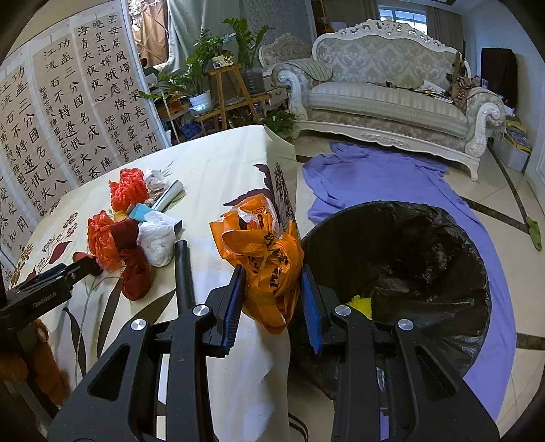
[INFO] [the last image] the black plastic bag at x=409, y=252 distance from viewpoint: 29 cm.
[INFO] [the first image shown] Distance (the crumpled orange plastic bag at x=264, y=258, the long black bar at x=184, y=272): 9 cm.
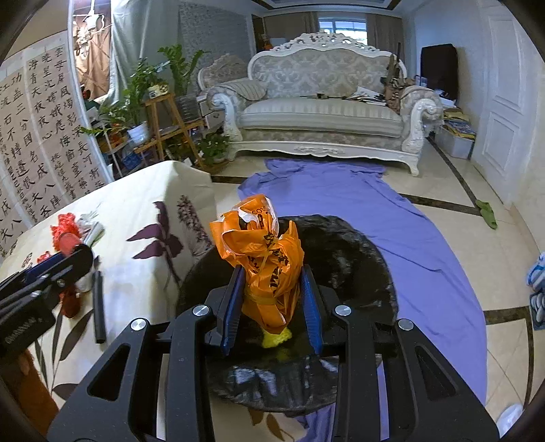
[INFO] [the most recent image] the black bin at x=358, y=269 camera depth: 28 cm.
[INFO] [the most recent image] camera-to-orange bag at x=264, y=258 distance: 11 cm.
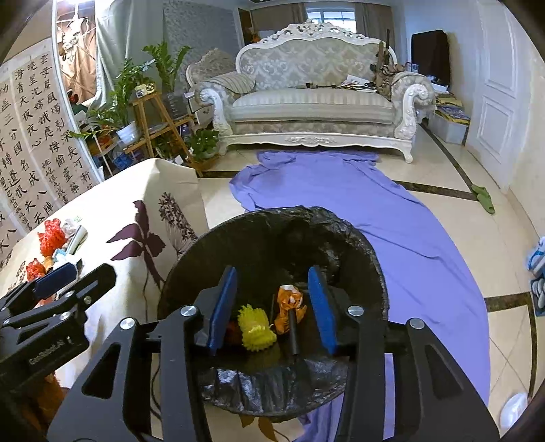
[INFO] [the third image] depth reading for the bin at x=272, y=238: 33 cm.
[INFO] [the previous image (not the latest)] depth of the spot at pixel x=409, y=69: 285 cm.
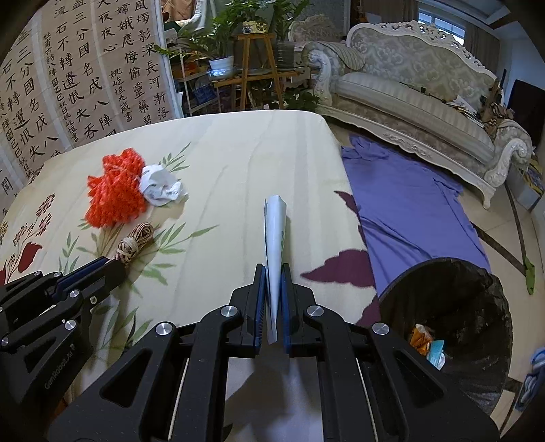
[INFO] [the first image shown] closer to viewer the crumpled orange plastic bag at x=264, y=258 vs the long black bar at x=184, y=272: The crumpled orange plastic bag.
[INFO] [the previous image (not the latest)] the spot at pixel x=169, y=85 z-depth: 112 cm.
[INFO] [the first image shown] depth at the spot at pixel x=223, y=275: 16 cm.
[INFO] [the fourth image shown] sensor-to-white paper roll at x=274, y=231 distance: 13 cm.
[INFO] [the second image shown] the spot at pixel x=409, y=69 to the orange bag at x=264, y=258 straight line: 510 cm.
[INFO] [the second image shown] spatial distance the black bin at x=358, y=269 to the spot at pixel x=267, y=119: 148 cm.
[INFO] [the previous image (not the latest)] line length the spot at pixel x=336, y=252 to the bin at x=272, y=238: 10 cm.
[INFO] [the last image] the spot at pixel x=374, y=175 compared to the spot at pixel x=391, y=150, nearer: The spot at pixel x=374, y=175.
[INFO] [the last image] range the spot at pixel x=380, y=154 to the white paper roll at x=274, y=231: 144 cm.
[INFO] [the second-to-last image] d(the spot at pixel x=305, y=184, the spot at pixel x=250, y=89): 121 cm.
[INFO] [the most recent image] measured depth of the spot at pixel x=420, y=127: 106 cm.
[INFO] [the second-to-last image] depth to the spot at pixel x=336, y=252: 29 cm.
